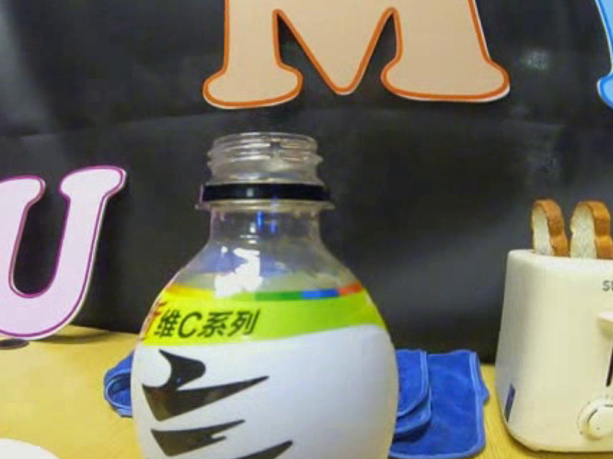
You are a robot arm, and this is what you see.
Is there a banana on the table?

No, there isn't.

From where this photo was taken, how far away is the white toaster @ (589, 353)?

28.4 centimeters

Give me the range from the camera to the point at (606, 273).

28.2 centimeters

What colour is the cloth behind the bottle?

Blue

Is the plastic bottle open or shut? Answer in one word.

Open

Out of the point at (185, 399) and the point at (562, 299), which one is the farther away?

The point at (562, 299)

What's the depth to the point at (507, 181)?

53.0 centimeters

